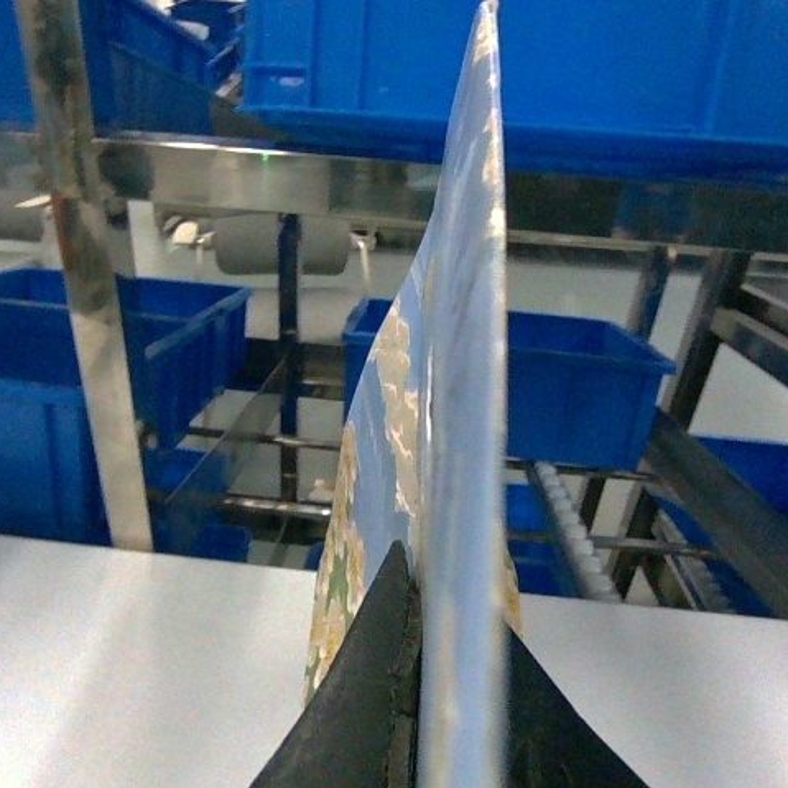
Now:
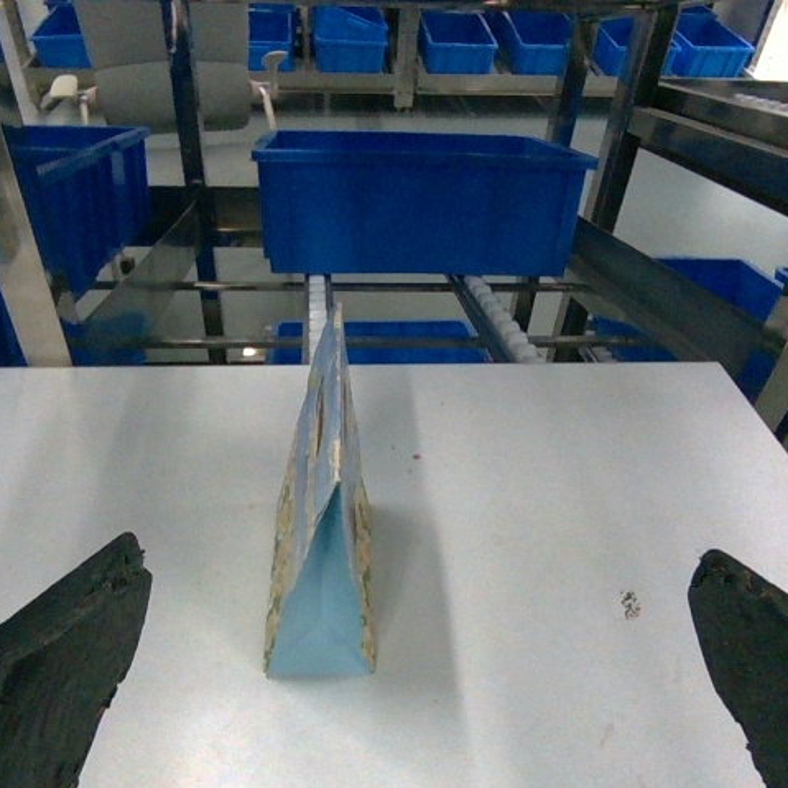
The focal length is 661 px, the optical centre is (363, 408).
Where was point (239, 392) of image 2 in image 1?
[301, 601]
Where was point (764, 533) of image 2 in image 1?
out of view
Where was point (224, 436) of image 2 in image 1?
[282, 651]
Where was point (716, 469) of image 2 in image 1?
[785, 761]
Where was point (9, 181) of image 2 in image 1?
[124, 401]
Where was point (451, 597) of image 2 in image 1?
out of view
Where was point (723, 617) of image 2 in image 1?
on the gripper
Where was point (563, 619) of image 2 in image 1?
out of view
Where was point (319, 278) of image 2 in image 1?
hidden
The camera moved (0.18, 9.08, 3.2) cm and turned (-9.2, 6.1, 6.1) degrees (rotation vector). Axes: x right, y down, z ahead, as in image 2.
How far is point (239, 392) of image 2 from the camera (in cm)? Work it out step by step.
In image 1: (301, 601)
Lens distortion: small
With the camera's turn undone = (301, 601) rotated by (9.2, -6.1, -6.1) degrees = (247, 501)
Shift in y = 501 - 392 = 109 px
Pixels from centre = 501 - 408 = 93 px
Depth = (focal length * move down - pixels from centre * move ahead) / shift = (661 * 9.08 - 93 * 3.2) / 109 = (6001.88 - 297.6) / 109 = 5704.28 / 109 = 52.3 cm
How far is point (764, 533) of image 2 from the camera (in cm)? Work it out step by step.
In image 1: out of view, so can't triangulate
Estimated depth ~ 42.5 cm
